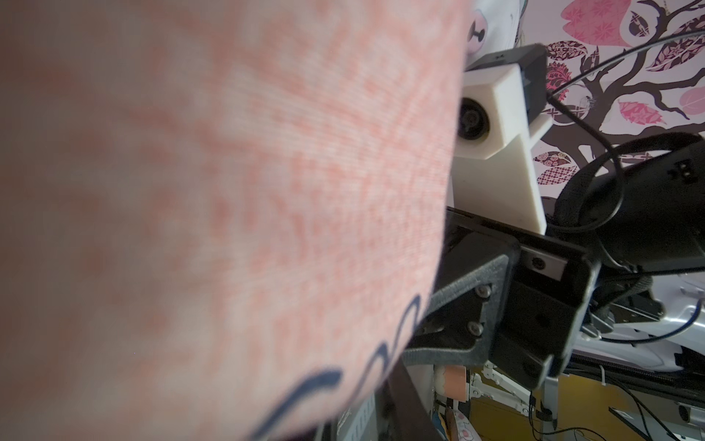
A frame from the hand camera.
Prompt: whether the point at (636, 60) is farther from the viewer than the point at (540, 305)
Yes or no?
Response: yes

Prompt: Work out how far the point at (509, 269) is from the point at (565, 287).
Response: 26 mm

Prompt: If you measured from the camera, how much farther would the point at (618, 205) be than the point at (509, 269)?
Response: 22 mm

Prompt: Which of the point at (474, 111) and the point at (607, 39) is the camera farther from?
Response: the point at (607, 39)

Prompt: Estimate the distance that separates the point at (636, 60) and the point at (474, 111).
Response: 717 mm

